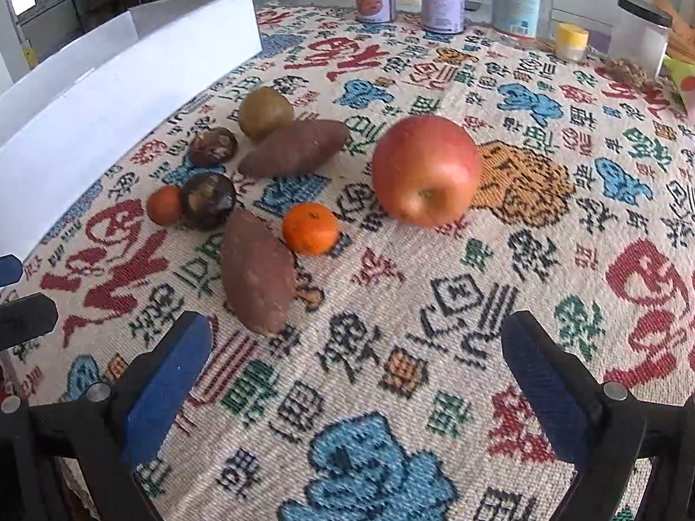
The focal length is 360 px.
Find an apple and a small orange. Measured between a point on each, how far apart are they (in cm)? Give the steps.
Apple: at (425, 164), depth ≈ 19.0 cm
Small orange: at (311, 228), depth ≈ 20.7 cm
Offset across the image ≈ 7.1 cm
Depth offset = 20.7 − 19.0 = 1.7 cm
Distance = √(offset across the image² + depth offset²) = √(7.1² + 1.7²) = 7.3 cm
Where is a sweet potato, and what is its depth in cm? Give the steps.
Position in the image: (297, 148)
Edge pixels: (249, 152), (342, 144)
Size in pixels = √((342 − 249)² + (152 − 144)²) = 93 px
Real size ≈ 7.0 cm
Distance = focal length × real size ÷ size in pixels = 360 × 7.0 ÷ 93 = 27.1 cm
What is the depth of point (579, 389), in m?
0.063
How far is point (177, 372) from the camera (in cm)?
8.3
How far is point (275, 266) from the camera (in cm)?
17.7
